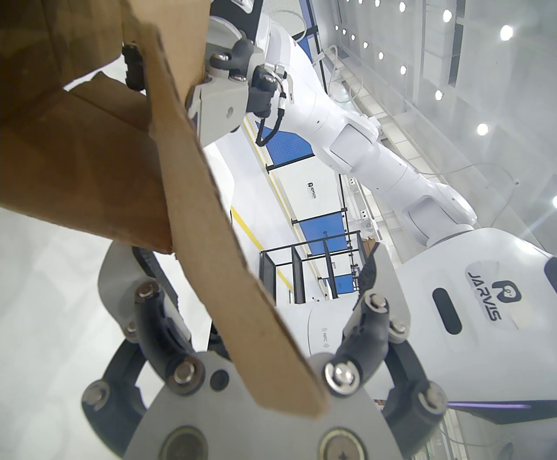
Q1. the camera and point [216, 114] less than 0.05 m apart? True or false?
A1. false

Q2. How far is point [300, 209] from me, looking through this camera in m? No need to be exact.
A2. Approximately 3.9 m.

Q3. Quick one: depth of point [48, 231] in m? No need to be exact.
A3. Somewhere near 0.2 m.

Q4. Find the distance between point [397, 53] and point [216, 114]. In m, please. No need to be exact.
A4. I get 6.0 m.

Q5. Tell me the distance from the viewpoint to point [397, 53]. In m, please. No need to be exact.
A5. Around 4.0 m.

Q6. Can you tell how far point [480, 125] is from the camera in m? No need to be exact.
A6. Its depth is about 2.9 m.

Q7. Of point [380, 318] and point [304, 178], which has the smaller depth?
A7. Going with point [380, 318].

